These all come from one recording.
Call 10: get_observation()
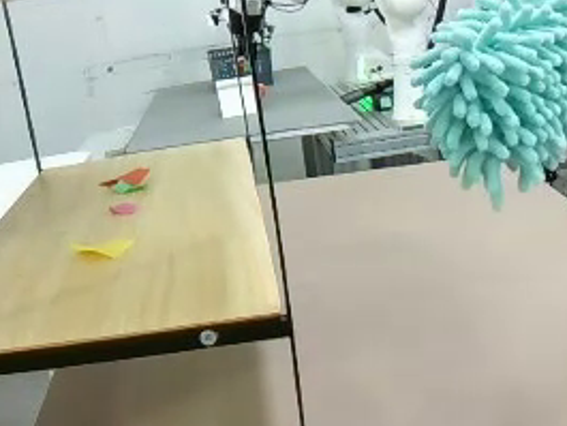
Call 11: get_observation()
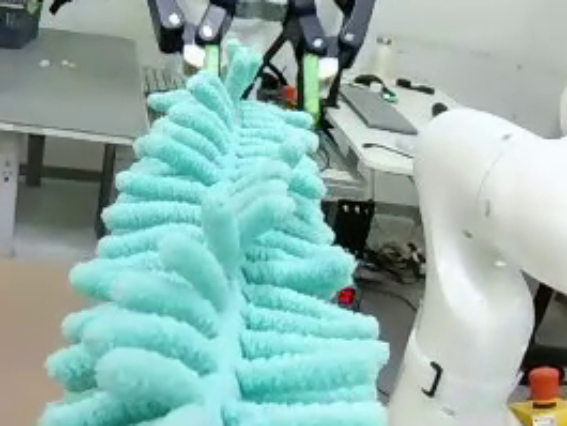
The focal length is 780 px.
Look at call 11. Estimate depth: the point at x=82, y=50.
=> 223.7 cm
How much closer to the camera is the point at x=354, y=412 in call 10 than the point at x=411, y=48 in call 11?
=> 283.6 cm
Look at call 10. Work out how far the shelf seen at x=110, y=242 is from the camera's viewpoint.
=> 47.7 cm
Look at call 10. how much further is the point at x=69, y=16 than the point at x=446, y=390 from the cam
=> 270.9 cm
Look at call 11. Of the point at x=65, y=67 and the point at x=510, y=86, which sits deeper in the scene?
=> the point at x=510, y=86
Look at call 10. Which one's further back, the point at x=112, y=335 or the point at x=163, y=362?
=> the point at x=163, y=362
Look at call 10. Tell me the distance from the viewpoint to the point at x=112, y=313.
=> 36.9 cm
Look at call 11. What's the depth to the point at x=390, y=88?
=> 251.1 cm
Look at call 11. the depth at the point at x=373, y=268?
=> 305.0 cm
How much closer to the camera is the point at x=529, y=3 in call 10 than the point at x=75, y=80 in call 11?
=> 147.4 cm
